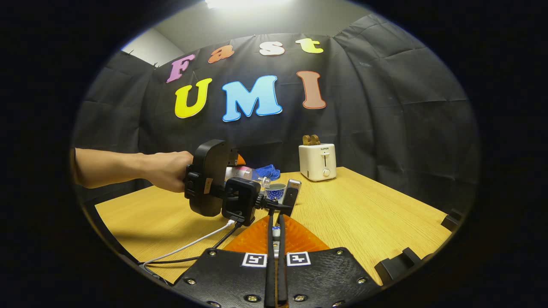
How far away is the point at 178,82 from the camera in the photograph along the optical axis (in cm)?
72.0

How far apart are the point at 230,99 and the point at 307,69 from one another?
56.2cm

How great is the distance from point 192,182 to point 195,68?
3.822 ft

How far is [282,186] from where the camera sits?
15.17 inches

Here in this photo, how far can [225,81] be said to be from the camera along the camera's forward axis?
2.414ft

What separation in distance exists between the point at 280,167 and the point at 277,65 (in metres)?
0.775

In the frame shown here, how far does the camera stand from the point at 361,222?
20.3cm

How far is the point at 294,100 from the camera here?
740 millimetres

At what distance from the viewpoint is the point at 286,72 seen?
0.725m

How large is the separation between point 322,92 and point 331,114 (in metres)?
0.176

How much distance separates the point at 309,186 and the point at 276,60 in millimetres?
916

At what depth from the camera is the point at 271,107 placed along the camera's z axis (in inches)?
29.26

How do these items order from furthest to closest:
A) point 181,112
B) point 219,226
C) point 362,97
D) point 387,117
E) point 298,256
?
1. point 181,112
2. point 362,97
3. point 387,117
4. point 219,226
5. point 298,256

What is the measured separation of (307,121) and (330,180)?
16.46 inches

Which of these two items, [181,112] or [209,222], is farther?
[181,112]

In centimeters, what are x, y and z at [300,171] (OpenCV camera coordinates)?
(13.9, 8.4, 71.5)

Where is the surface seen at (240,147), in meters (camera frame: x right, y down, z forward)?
(-0.196, -0.066, 0.774)

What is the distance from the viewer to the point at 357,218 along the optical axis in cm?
22.4

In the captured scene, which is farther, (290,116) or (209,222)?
(290,116)

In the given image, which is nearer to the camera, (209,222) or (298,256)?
(298,256)

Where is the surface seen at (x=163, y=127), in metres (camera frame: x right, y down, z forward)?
(-0.800, -0.246, 0.718)

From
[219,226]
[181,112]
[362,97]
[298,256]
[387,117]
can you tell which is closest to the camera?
[298,256]

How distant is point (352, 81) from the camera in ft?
2.157
